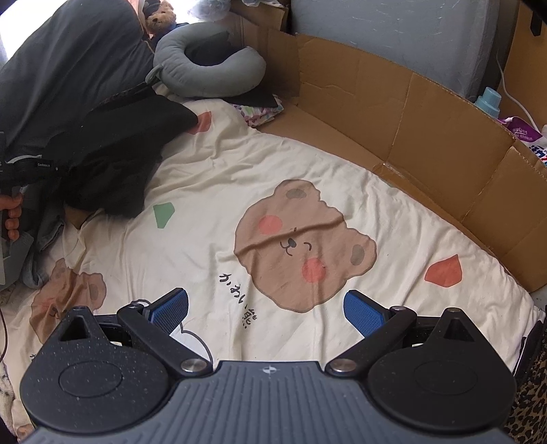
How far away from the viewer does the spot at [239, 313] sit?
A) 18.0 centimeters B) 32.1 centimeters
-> B
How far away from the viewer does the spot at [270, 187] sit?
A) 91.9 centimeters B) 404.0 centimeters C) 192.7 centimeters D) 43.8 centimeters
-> D
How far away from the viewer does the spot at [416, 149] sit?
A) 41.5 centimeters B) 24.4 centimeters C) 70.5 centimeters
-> A
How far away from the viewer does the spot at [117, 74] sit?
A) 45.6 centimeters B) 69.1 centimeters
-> A
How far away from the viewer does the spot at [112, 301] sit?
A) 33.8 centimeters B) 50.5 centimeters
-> A
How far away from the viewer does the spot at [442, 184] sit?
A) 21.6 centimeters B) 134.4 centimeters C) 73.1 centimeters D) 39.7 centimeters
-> D
